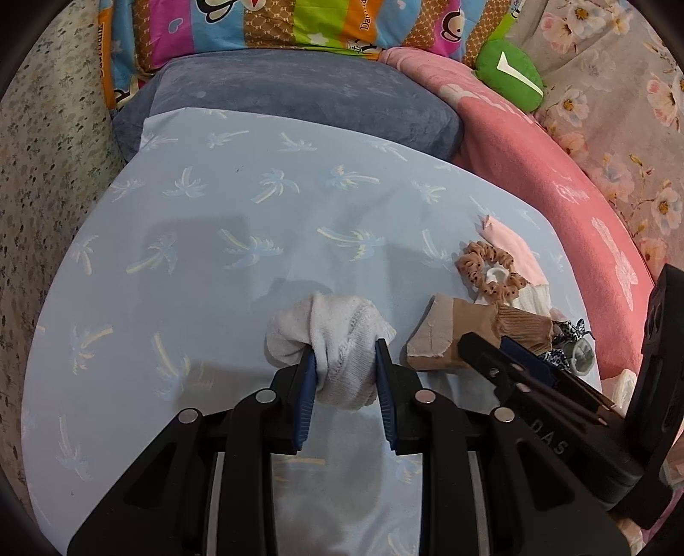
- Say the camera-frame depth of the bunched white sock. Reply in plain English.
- The bunched white sock sits about 11.2 cm away.
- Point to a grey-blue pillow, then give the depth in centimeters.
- <299, 102>, 36.9 cm
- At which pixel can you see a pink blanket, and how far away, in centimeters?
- <555, 170>, 43.2 cm
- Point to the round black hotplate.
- I'd need a view that shows the round black hotplate, and this one doesn't.
